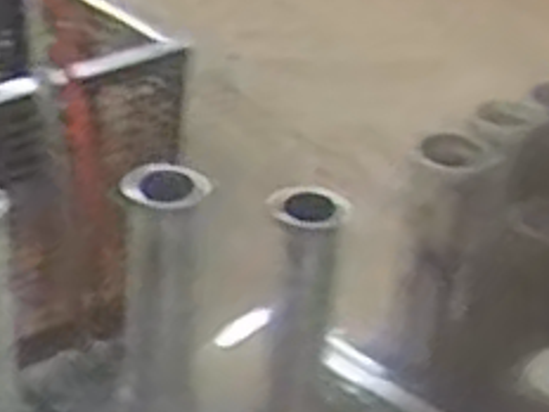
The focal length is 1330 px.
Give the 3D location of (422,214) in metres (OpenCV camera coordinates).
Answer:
(0.111, 0.007, 1.015)

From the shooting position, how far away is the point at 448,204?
989 millimetres

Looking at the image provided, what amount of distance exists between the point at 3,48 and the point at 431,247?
152.8 cm

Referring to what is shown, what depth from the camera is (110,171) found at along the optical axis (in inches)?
88.11

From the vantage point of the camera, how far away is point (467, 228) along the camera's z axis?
994 millimetres

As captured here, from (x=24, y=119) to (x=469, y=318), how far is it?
3.282 ft

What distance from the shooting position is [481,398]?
3.564ft

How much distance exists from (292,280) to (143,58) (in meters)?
1.187

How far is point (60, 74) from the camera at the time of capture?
2.243m

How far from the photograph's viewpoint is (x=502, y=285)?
99.6 cm

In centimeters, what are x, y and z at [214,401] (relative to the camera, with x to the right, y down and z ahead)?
(-4.3, 14.0, 94.6)

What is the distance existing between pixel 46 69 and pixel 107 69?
205 mm

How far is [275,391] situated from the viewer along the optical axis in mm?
957

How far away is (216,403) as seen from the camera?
3.104ft

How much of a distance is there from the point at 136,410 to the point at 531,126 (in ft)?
1.172

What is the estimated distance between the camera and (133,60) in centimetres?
207.0

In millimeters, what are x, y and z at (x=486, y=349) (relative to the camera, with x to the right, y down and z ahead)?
(165, 112, 1053)

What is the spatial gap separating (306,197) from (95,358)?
206 millimetres
